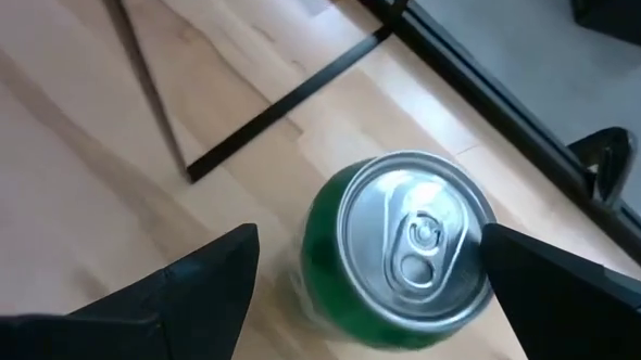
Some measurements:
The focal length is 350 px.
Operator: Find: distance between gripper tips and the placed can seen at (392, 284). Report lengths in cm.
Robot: 1.7 cm.
